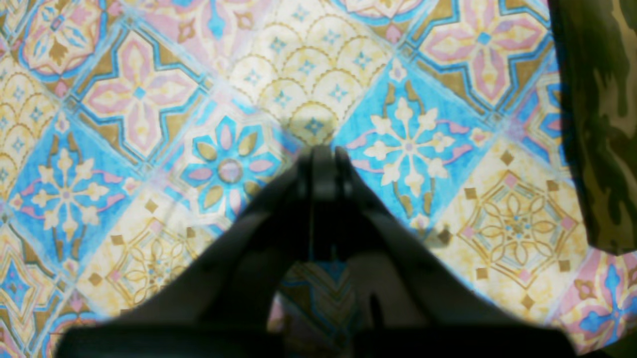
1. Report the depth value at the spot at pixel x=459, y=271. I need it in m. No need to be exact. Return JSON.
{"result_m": 0.18}
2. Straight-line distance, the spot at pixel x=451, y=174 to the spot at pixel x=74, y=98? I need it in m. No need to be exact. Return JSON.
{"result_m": 0.28}
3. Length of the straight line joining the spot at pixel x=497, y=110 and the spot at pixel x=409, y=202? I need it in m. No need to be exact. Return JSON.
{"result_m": 0.08}
